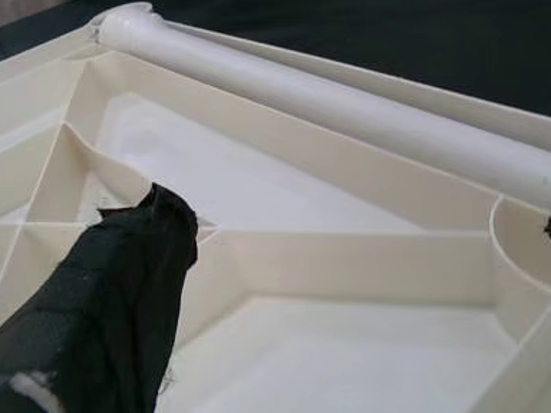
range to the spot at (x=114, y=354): 75 millimeters
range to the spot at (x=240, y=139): 319 millimeters
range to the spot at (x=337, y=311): 203 millimeters
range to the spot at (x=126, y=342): 79 millimeters
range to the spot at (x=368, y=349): 188 millimeters
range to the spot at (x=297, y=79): 303 millimeters
